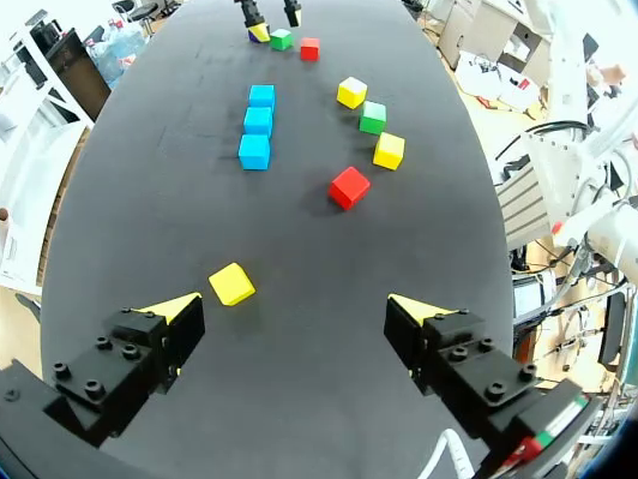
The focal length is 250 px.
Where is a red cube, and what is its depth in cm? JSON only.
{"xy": [349, 187], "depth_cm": 25.8}
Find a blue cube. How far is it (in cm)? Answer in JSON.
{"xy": [256, 145], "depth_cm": 28.1}
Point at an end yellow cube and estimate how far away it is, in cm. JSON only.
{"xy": [351, 91], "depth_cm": 31.4}
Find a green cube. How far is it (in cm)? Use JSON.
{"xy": [373, 113], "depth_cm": 29.8}
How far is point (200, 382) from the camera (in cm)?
20.5
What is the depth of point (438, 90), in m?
0.36
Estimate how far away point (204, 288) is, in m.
0.25
